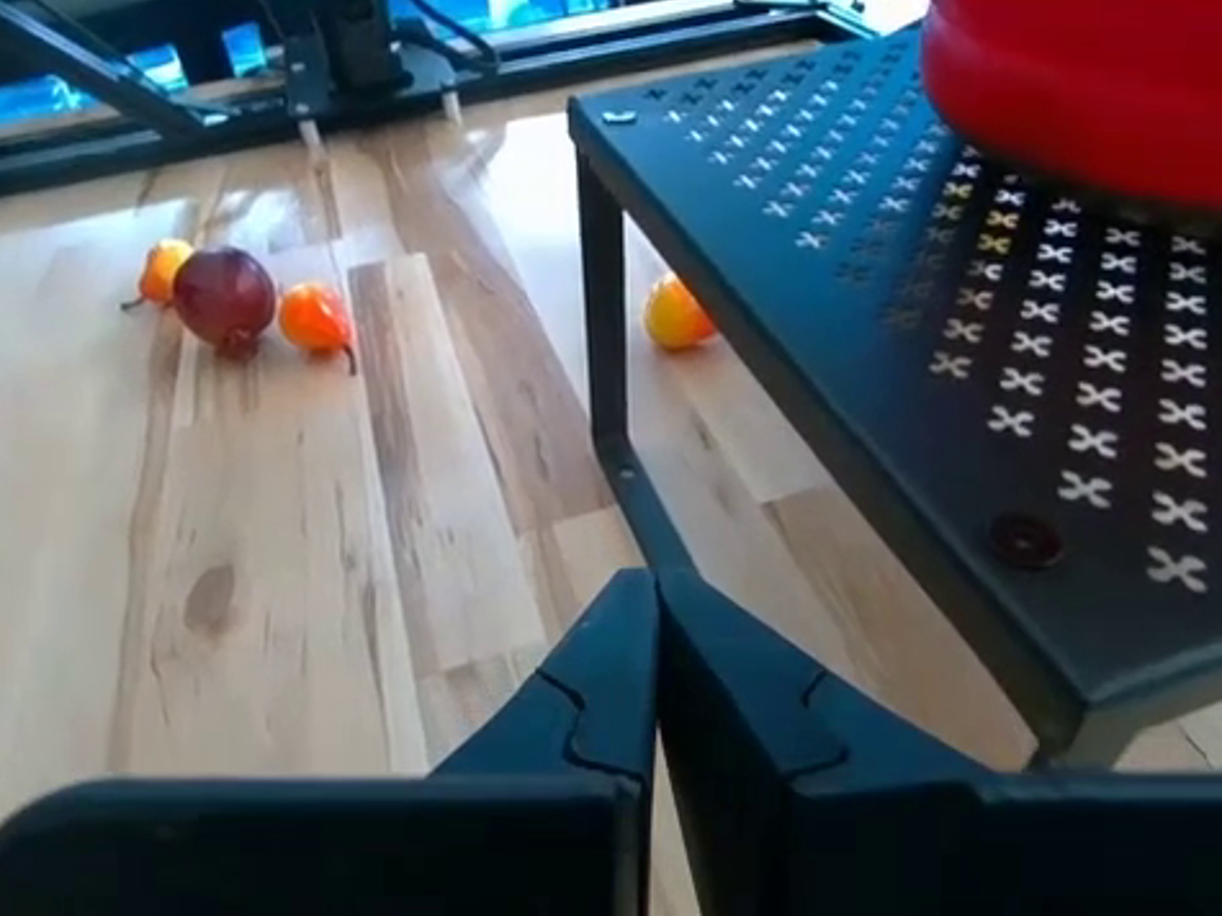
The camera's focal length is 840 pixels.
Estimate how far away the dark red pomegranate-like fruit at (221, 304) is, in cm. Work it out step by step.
Physical size ≈ 4.5 cm
Opposite edges: (194, 333), (261, 265)
Size in pixels = sqrt((261 - 194)^2 + (333 - 265)^2) = 95 px
Distance from the camera = focal length * physical size / size in pixels = 840 * 4.5 / 95 = 39.8 cm
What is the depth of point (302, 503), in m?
0.33
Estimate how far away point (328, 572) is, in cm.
30.1
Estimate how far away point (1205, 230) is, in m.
0.16
